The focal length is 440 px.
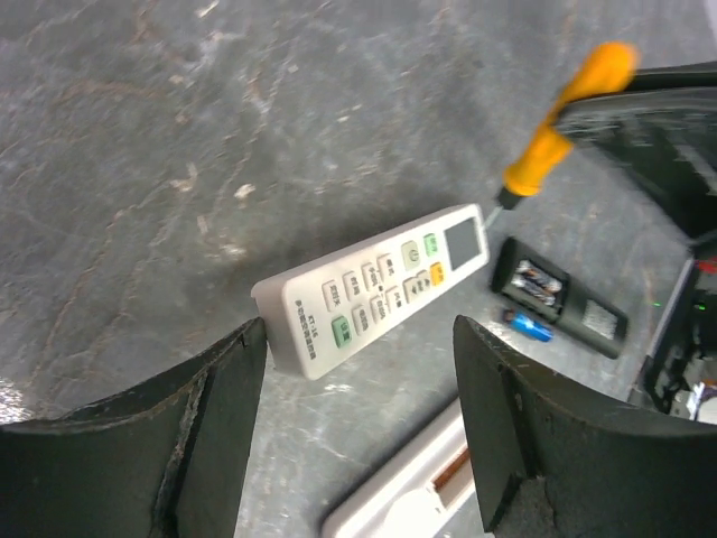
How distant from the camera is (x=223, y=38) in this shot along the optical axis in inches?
7.29

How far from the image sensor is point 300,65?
8.06 inches

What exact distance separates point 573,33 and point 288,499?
1.188 ft

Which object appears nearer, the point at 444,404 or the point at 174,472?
the point at 174,472

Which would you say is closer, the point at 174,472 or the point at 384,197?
the point at 174,472

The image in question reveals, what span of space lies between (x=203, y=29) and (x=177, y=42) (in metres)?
0.01

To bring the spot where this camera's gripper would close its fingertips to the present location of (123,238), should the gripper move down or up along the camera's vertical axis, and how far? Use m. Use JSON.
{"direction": "up", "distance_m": 0.032}

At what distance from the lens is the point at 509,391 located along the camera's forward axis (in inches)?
3.57

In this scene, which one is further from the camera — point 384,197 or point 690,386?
point 690,386

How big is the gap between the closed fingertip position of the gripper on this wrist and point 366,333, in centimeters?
1.6

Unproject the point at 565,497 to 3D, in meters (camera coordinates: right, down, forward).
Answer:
(0.031, 0.035, 0.067)

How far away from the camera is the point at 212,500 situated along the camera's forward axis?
0.312 ft

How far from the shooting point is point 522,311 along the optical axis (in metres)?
0.30

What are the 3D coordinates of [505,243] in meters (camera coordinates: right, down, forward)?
(0.091, -0.017, 0.283)

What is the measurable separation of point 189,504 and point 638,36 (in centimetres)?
46.8

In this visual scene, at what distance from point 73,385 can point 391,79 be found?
0.20m

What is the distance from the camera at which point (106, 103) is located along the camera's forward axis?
0.533 ft

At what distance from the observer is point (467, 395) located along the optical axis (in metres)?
0.13

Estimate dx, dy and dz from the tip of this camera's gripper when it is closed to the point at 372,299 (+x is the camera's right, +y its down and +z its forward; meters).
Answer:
(0.005, -0.008, 0.019)

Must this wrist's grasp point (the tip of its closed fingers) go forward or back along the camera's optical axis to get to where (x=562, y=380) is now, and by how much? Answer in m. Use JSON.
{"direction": "back", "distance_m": 0.058}

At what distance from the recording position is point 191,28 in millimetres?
178

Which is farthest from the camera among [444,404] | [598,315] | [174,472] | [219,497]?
[598,315]

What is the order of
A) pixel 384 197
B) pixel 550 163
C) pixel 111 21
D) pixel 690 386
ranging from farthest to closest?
pixel 690 386
pixel 384 197
pixel 550 163
pixel 111 21

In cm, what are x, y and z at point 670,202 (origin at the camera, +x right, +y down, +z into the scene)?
(12.5, -2.8, 17.9)

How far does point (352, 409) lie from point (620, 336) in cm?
23.6

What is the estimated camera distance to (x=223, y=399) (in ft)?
0.34

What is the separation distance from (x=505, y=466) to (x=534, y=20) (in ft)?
1.01
